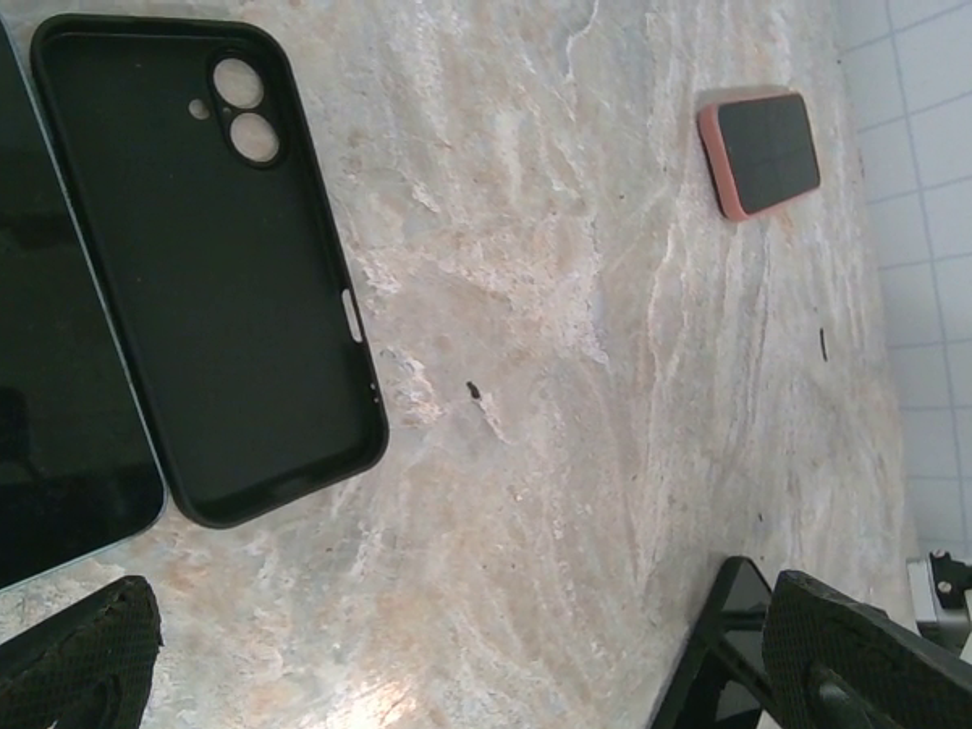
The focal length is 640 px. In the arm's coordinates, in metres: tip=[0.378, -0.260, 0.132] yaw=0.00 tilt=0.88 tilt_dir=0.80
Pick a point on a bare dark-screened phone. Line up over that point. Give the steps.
Bare dark-screened phone: at (18, 356)
Going straight down, the gripper lands at: (195, 538)
Offset right in the image ≈ -0.049 m
Offset up in the image ≈ 0.050 m
Image right, in the arm's axes = (cos(yaw), sin(yaw)) = (cos(0.00), sin(0.00)) = (1.000, 0.000)
Image up, in the arm's axes = (-sin(yaw), cos(yaw)) = (0.000, 1.000)
Move = offset right × image right + offset up × image up = -0.049 × (1.000, 0.000) + 0.050 × (0.000, 1.000) = (-0.049, 0.050) m
New position = tip + move = (0.378, -0.260) + (-0.049, 0.050) = (0.329, -0.210) m
Length of the move = √((-0.049)² + 0.050²) = 0.070 m
Lined up to begin with (within 0.02 m)? 0.070 ≥ 0.02, so no
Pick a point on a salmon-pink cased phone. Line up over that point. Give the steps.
Salmon-pink cased phone: at (762, 151)
Going straight down, the gripper lands at: (195, 538)
Offset right in the image ≈ 0.344 m
Offset up in the image ≈ 0.221 m
Image right, in the arm's axes = (cos(yaw), sin(yaw)) = (cos(0.00), sin(0.00)) = (1.000, 0.000)
Image up, in the arm's axes = (-sin(yaw), cos(yaw)) = (0.000, 1.000)
Move = offset right × image right + offset up × image up = 0.344 × (1.000, 0.000) + 0.221 × (0.000, 1.000) = (0.344, 0.221) m
New position = tip + move = (0.378, -0.260) + (0.344, 0.221) = (0.722, -0.039) m
Length of the move = √(0.344² + 0.221²) = 0.409 m
Lined up to begin with (within 0.02 m)? 0.409 ≥ 0.02, so no
